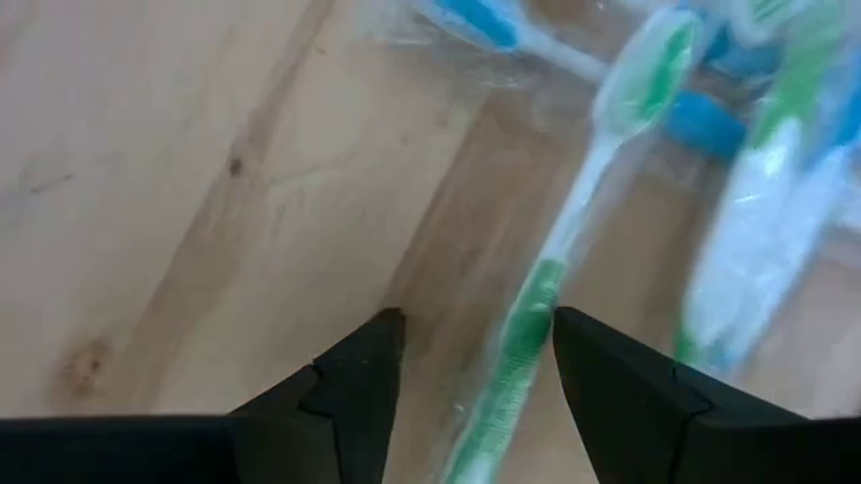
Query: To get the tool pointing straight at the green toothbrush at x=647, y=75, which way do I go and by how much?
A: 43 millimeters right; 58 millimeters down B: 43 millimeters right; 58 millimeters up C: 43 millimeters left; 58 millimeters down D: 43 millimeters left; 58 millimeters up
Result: B: 43 millimeters right; 58 millimeters up
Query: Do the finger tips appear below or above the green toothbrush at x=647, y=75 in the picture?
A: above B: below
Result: B: below
